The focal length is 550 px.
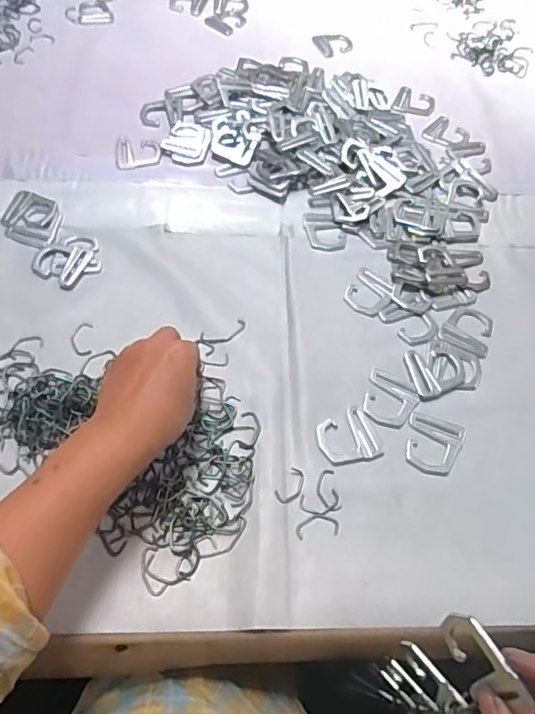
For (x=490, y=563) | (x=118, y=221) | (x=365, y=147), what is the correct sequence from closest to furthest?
(x=490, y=563), (x=118, y=221), (x=365, y=147)

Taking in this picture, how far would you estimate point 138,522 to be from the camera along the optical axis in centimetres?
42.7

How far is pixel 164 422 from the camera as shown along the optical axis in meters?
0.40

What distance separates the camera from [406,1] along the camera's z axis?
0.83 m

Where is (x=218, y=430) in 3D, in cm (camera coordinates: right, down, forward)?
(-4.2, 6.3, 47.0)

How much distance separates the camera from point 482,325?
1.771ft

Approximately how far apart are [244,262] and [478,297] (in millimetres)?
239

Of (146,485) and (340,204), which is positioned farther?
(340,204)

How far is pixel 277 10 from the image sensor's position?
0.80 metres

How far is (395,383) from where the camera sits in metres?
0.50

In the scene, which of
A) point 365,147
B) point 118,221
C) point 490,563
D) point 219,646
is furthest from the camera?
point 365,147

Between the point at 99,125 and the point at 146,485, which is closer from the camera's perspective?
the point at 146,485

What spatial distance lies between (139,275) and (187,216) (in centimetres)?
9.3

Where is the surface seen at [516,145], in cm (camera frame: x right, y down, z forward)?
(30.4, -25.8, 67.5)

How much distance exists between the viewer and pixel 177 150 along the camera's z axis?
2.114ft

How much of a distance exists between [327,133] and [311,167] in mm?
58

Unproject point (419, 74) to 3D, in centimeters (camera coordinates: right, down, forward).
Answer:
(20.4, -38.0, 74.3)

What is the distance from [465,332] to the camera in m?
0.54

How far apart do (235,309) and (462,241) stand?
259mm

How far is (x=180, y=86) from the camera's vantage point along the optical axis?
0.70m

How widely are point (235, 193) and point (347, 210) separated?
0.411ft

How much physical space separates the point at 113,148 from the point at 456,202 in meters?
0.40

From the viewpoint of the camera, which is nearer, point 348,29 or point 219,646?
point 219,646
